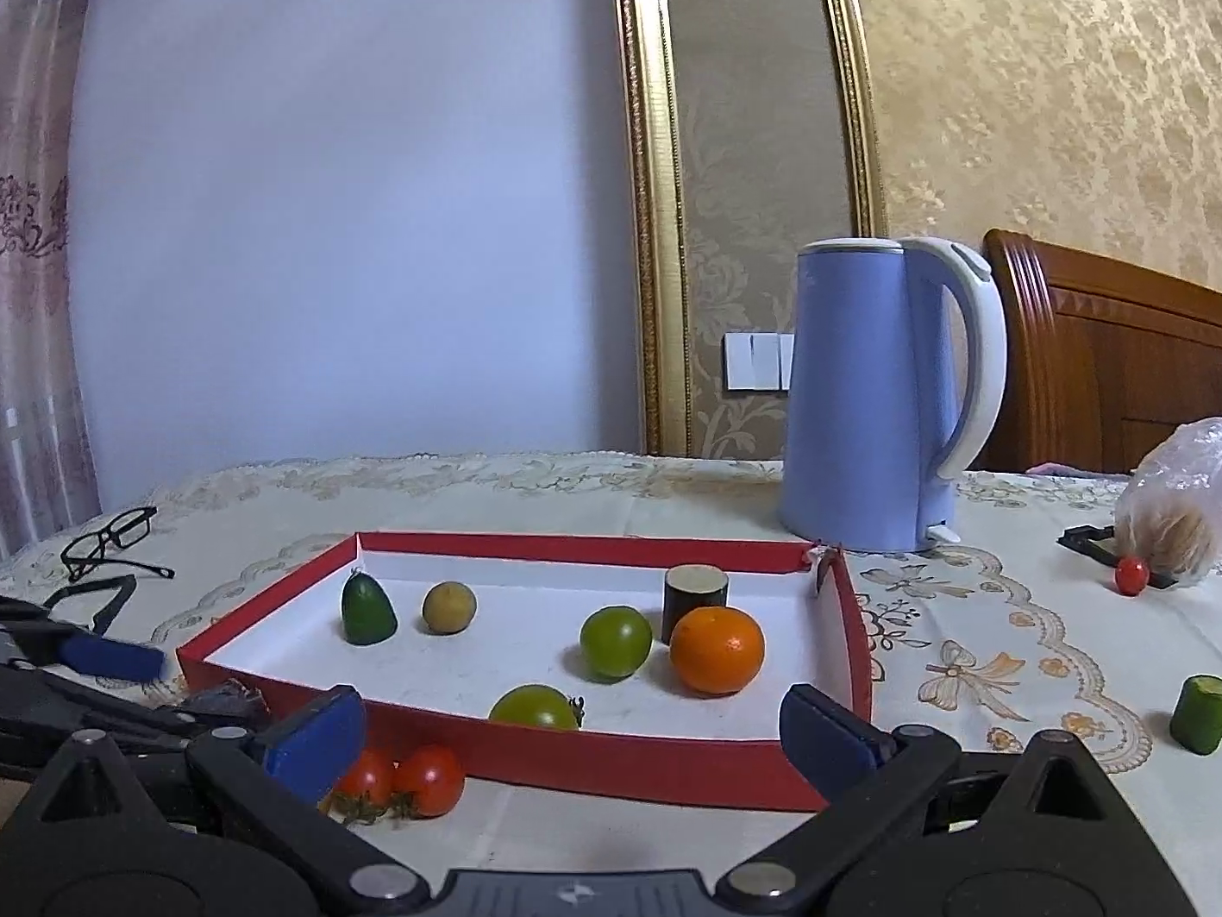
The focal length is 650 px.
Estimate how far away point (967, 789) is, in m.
0.076
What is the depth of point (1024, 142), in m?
0.821
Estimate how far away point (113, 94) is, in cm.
90.1
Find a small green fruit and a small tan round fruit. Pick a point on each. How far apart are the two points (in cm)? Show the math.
Small green fruit: pixel (367, 614), depth: about 34.7 cm
Small tan round fruit: pixel (449, 606), depth: about 35.1 cm
Difference in the image plane: about 4.7 cm
Depth difference = 35.1 - 34.7 = 0.4 cm
Distance = sqrt(difference in the image plane^2 + depth difference^2) = sqrt(4.7^2 + 0.4^2) = 4.7 cm
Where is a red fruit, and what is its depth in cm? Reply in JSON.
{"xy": [430, 781], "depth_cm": 21.6}
